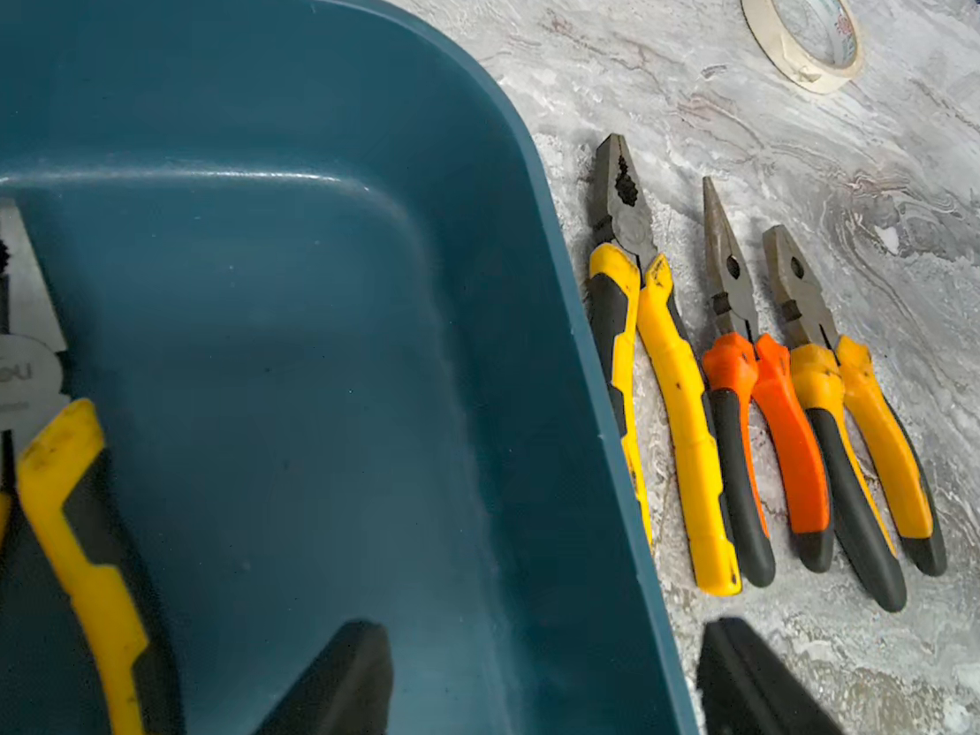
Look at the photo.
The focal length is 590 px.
The displacement from the fingertips to the storage box at [353, 99] in the end-effector frame is 57 millimeters to the left, 65 millimeters up and 120 millimeters forward.
